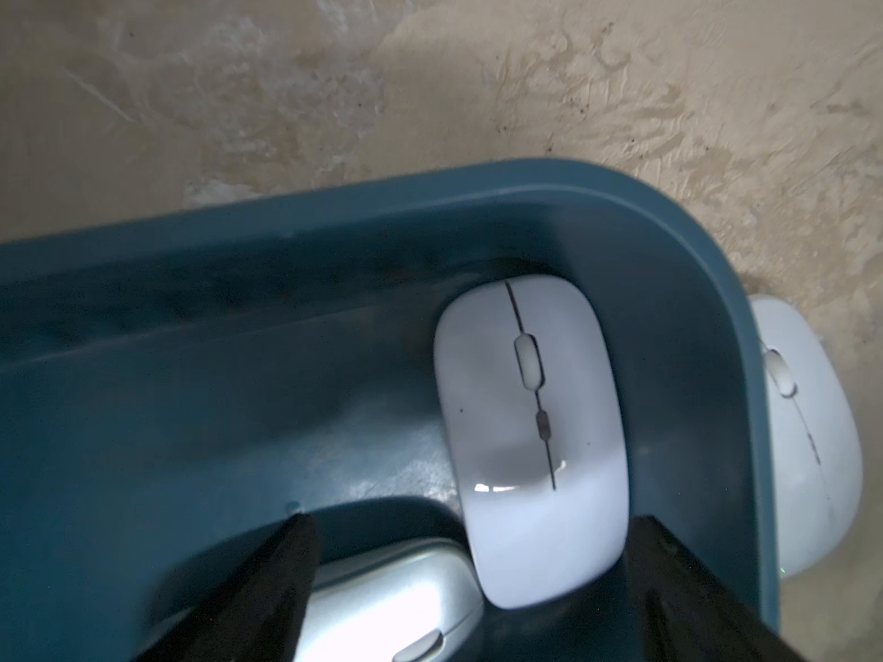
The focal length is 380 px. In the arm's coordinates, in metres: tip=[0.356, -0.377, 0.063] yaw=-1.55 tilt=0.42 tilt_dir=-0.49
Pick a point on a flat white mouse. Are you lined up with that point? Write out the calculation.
Flat white mouse: at (529, 424)
Going straight down, the gripper lands at: (465, 497)
Gap right in the image ~ 0.018 m
Gap up in the image ~ 0.021 m
Image right, in the arm's axes = (cos(yaw), sin(yaw)) = (cos(-1.55), sin(-1.55)) = (0.021, -1.000)
Image up, in the arm's axes = (-sin(yaw), cos(yaw)) = (1.000, 0.021)
Move = gap right * image right + gap up * image up = 0.018 * (0.021, -1.000) + 0.021 * (1.000, 0.021) = (0.021, -0.018) m
New position = tip + move = (0.356, -0.377) + (0.021, -0.018) = (0.377, -0.395) m
Distance to move = sqrt(0.021**2 + (-0.018)**2) = 0.028 m
Lined up (within 0.02 m)? 0.028 >= 0.02, so no
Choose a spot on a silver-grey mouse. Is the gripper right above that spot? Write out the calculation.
Silver-grey mouse: at (392, 610)
Going straight down, the gripper lands at: (465, 497)
Gap right in the image ~ -0.022 m
Gap up in the image ~ -0.037 m
Image right, in the arm's axes = (cos(yaw), sin(yaw)) = (cos(-1.55), sin(-1.55)) = (0.021, -1.000)
Image up, in the arm's axes = (-sin(yaw), cos(yaw)) = (1.000, 0.021)
Move = gap right * image right + gap up * image up = -0.022 * (0.021, -1.000) + (-0.037) * (1.000, 0.021) = (-0.037, 0.021) m
New position = tip + move = (0.356, -0.377) + (-0.037, 0.021) = (0.319, -0.356) m
Distance to move = sqrt((-0.037)**2 + 0.021**2) = 0.043 m
Lined up (within 0.02 m)? 0.043 >= 0.02, so no
